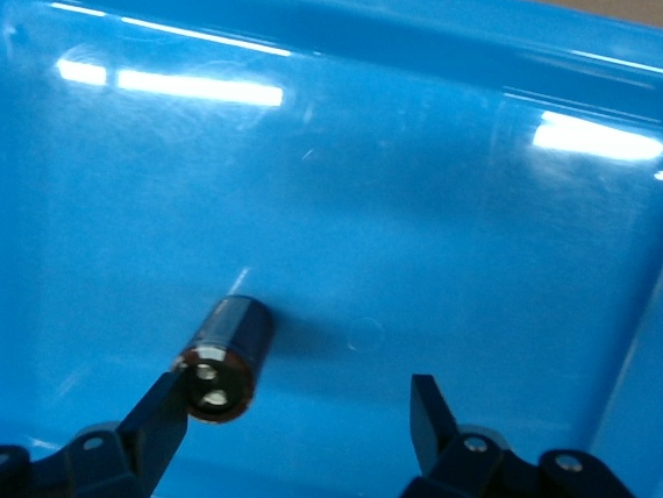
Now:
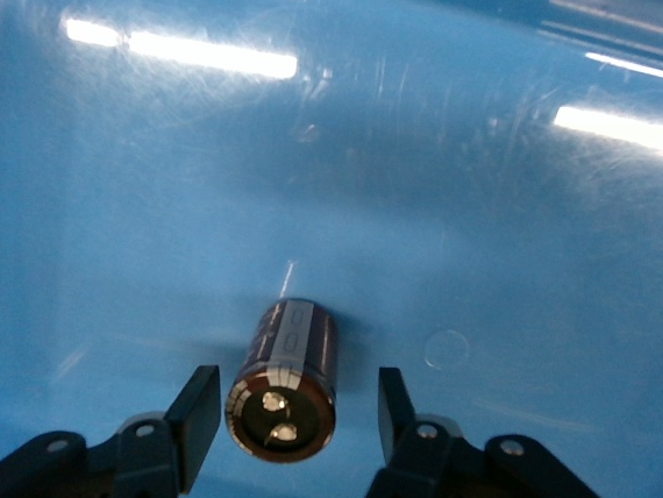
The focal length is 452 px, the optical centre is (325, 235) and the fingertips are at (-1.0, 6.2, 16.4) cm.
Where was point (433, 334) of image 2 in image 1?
[353, 321]
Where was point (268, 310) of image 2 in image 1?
[215, 305]
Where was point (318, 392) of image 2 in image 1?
[239, 364]
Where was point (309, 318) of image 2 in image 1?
[244, 309]
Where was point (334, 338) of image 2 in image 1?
[268, 326]
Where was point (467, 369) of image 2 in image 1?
[382, 351]
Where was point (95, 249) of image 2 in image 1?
[71, 262]
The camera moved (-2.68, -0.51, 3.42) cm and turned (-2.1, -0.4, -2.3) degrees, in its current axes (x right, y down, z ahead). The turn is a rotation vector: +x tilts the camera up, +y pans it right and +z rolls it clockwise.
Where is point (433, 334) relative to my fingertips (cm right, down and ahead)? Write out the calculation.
In image 1: (353, 321)
Lens distortion: small
With the camera's turn undone = (353, 321) rotated by (2.1, 0.4, 2.3) degrees = (353, 305)
Disparity in x = 353 - 433 = -80 px
Pixels from centre = 353 - 325 = 28 px
Depth = (focal length * move right - pixels from centre * move ahead) / disparity = (452 * (-2.68) - 28 * 3.42) / (-80) = (-1211.36 - 95.76) / (-80) = -1307.12 / (-80) = 16.3 cm
Right of the camera = (x - centre x) * depth / focal length = (433 - 325) * 16.3 / 452 = 3.9 cm
Down from the camera = (y - centre y) * depth / focal length = (334 - 235) * 16.3 / 452 = 3.6 cm
From the fingertips = (right, down, depth) - fingertips = (3.9, 3.6, 16.3) - (-1.0, 6.2, 16.4) = (4.9, -2.6, -0.1) cm
If I closed now, would that point be between the fingertips? no
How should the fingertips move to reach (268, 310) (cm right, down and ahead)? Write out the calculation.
In image 1: (215, 305)
Lens distortion: small
With the camera's turn undone = (215, 305) rotated by (2.1, 0.4, 2.3) degrees = (216, 284)
Disparity in x = 216 - 268 = -52 px
Pixels from centre = 216 - 325 = -109 px
Depth = (focal length * move right - pixels from centre * move ahead) / disparity = (452 * (-2.68) - (-109) * 3.42) / (-52) = (-1211.36 - (-372.78)) / (-52) = -838.58 / (-52) = 16.1 cm
Right of the camera = (x - centre x) * depth / focal length = (268 - 325) * 16.1 / 452 = -2.0 cm
Down from the camera = (y - centre y) * depth / focal length = (310 - 235) * 16.1 / 452 = 2.7 cm
From the fingertips = (right, down, depth) - fingertips = (-2.0, 2.7, 16.1) - (-1.0, 6.2, 16.4) = (-1.0, -3.5, -0.3) cm
If I closed now, would that point be between the fingertips? no
